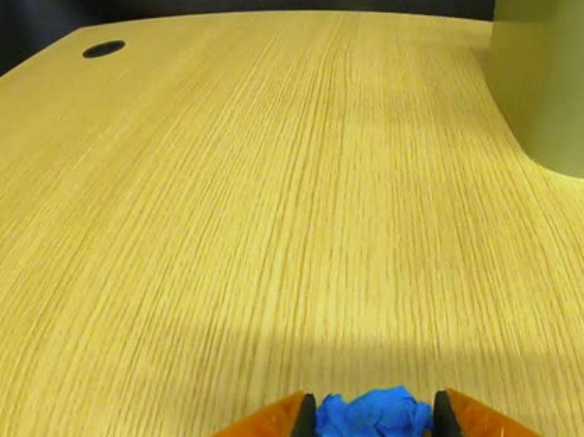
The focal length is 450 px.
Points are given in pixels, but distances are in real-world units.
Query: distance the spot at pixel (130,192) and the spot at pixel (541,352)
Result: About 215 mm
Query: Find the distance between the spot at pixel (140,68) and the camera.
Result: About 375 mm
Query: Nearer to camera: the spot at pixel (255,80), or the spot at pixel (541,352)?
Result: The spot at pixel (541,352)
Query: From where this photo was taken, how far away is the spot at pixel (130,192)?
Result: About 232 mm
Query: Measured from the camera, is the spot at pixel (404,308) farther than the spot at pixel (551,407)? (yes/no)
Result: Yes
Query: At what distance from the camera does the spot at pixel (487,355) appear?
Result: About 144 mm
Query: How far is the spot at pixel (551,407) from the spot at pixel (140,68)?
Result: About 413 mm
